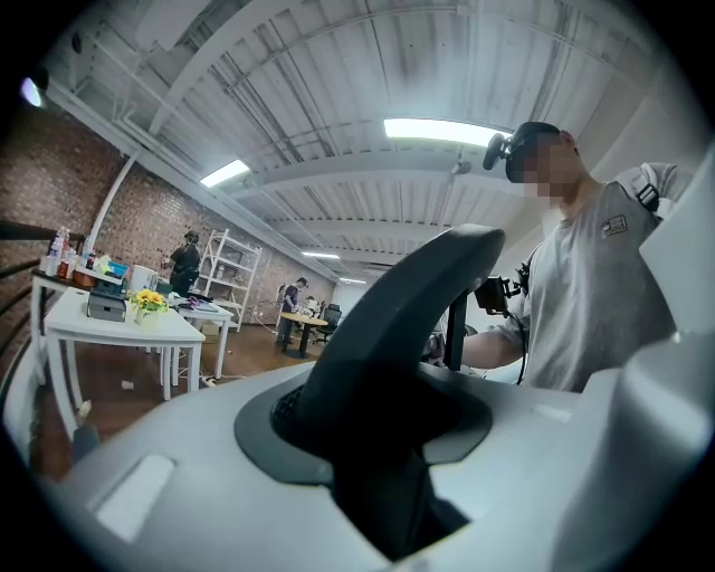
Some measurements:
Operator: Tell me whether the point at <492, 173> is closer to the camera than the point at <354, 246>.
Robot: Yep
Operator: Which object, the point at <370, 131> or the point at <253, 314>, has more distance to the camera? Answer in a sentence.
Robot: I think the point at <253, 314>.
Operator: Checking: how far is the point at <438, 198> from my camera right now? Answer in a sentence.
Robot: The depth is 2.39 meters.
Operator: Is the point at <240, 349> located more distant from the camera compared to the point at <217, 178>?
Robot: Yep
